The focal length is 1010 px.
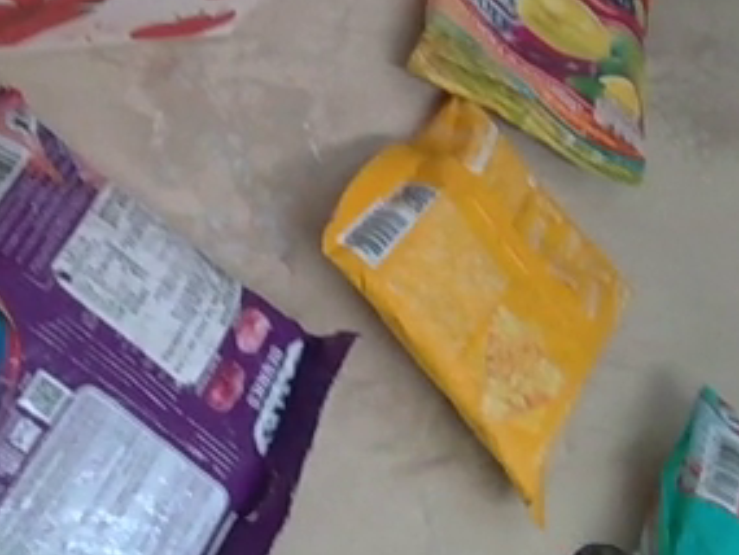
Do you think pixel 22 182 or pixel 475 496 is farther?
pixel 475 496

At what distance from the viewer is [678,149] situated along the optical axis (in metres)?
0.557

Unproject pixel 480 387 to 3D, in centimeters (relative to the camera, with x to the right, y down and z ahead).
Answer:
(4.0, 4.1, 39.3)

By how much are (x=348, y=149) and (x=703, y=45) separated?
27.2 centimetres

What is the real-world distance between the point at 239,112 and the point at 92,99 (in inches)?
2.46

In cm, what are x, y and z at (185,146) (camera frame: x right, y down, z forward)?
(-6.9, -4.9, 37.4)

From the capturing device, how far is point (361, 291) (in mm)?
378

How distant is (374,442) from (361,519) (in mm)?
30

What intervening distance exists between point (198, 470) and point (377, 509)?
0.097m

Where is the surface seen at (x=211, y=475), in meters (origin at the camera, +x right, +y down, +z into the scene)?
(-0.050, 0.062, 0.316)

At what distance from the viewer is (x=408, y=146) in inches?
16.53

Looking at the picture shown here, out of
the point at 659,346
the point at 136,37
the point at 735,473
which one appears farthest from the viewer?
the point at 659,346

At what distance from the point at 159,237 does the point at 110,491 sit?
0.083 m

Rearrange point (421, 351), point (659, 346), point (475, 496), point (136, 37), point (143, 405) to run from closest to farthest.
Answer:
point (143, 405) < point (136, 37) < point (421, 351) < point (475, 496) < point (659, 346)

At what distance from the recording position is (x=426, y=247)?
1.285 feet

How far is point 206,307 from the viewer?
32.7cm

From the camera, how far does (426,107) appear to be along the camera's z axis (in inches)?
17.89

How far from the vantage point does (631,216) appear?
52.0cm

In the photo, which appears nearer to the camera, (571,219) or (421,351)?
(421,351)

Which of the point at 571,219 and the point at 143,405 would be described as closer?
the point at 143,405

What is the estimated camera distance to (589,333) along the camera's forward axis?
0.439 metres

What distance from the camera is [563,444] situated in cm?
45.5

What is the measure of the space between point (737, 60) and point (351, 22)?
27.7 cm
